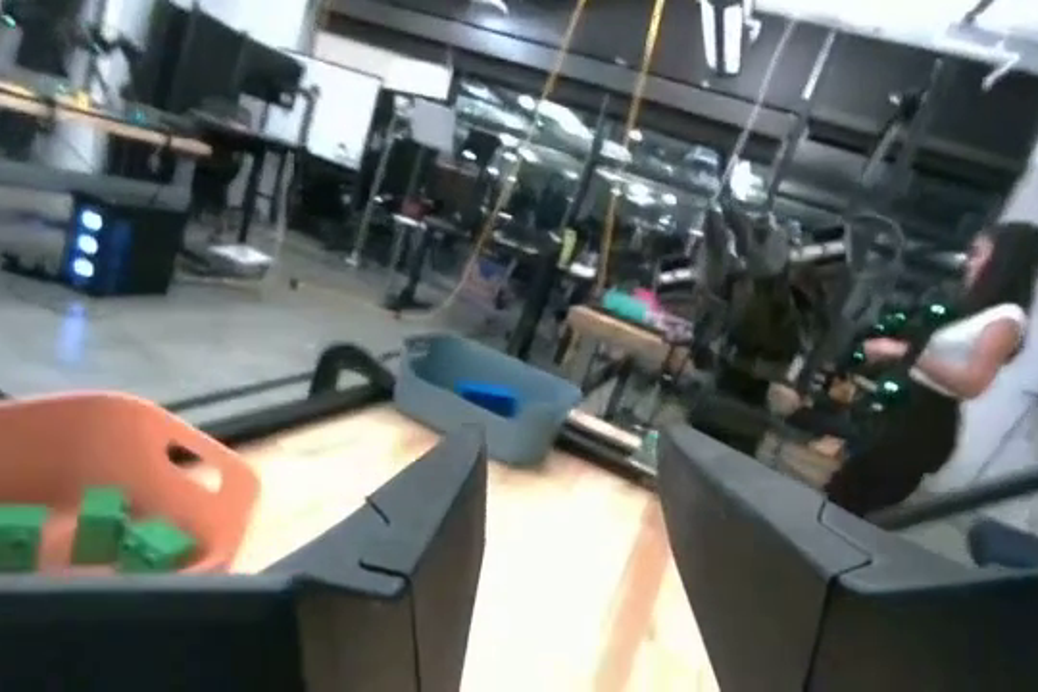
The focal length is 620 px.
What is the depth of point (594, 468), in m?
0.780
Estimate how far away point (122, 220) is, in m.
3.258
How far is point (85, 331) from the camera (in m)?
2.857
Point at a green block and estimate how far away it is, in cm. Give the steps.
Position in the image: (154, 548)
Edges: (122, 545), (195, 545)
Size in pixels = 195 − 122 = 73 px
Physical size ≈ 3.8 cm
Depth = focal length × physical size / size in pixels = 620 × 3.8 / 73 = 32.3 cm
